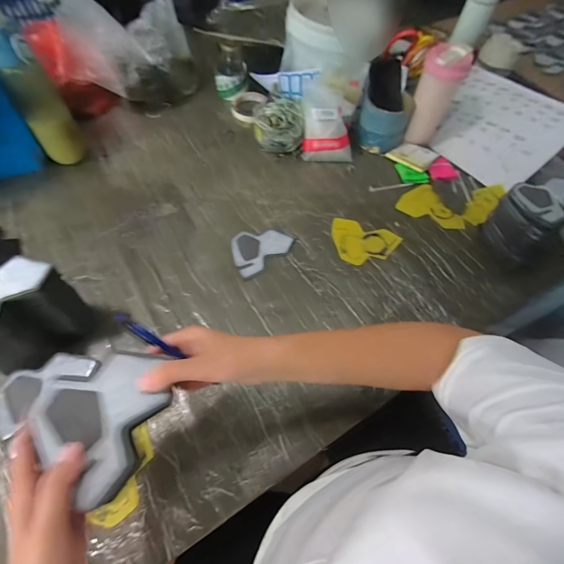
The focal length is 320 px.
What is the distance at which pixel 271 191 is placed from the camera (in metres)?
0.667

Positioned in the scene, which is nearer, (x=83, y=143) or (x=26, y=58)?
(x=26, y=58)

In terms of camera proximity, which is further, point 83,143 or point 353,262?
point 83,143

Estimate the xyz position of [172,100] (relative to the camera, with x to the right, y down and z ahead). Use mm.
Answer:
(-268, -445, 780)

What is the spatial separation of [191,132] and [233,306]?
46.3cm

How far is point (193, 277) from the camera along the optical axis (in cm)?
55.9

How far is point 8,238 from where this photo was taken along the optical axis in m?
0.573

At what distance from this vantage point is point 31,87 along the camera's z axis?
54.1cm

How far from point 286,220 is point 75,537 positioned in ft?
1.718

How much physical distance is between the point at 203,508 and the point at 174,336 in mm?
236

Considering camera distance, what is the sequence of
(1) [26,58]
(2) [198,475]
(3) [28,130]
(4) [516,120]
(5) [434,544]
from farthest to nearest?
(4) [516,120]
(3) [28,130]
(1) [26,58]
(2) [198,475]
(5) [434,544]

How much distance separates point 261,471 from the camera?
415 millimetres

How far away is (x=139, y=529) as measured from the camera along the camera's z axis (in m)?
0.377

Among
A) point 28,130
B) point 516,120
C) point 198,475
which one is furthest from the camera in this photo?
point 516,120

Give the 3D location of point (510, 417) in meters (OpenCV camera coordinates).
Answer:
(0.169, 0.100, 0.235)

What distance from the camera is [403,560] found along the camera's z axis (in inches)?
7.52

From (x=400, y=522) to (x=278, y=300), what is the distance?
1.202ft

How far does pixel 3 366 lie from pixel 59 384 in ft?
0.659

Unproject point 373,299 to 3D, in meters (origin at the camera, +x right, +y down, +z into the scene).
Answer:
(0.159, 0.031, 0.552)

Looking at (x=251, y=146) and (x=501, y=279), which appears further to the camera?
(x=251, y=146)

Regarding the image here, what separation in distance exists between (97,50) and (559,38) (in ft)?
3.663

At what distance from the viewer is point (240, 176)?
69.0 centimetres

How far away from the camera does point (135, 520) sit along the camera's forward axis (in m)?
0.381
